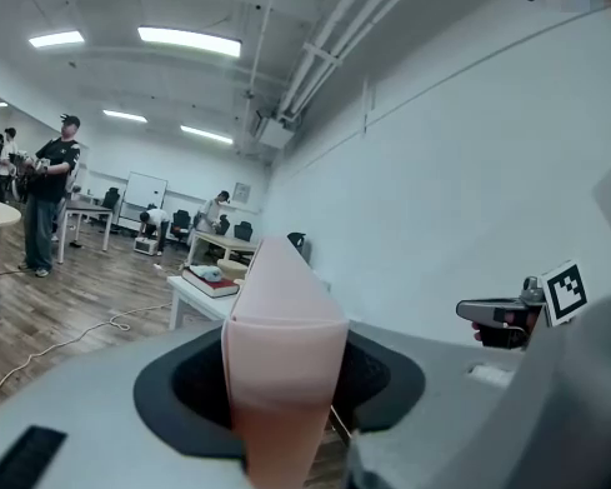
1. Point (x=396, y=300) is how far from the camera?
Approximately 0.96 meters.
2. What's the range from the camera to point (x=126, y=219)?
Approximately 4.08 meters.
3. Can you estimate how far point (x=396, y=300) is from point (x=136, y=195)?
Approximately 6.35 meters.
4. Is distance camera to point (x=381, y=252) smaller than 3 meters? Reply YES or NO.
YES.
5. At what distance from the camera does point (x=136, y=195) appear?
Approximately 4.06 meters.
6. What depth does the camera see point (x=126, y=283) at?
Approximately 1.81 meters.
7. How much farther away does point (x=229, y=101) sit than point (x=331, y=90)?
Approximately 0.81 meters.
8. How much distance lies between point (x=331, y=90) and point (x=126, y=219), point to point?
Approximately 6.17 meters.
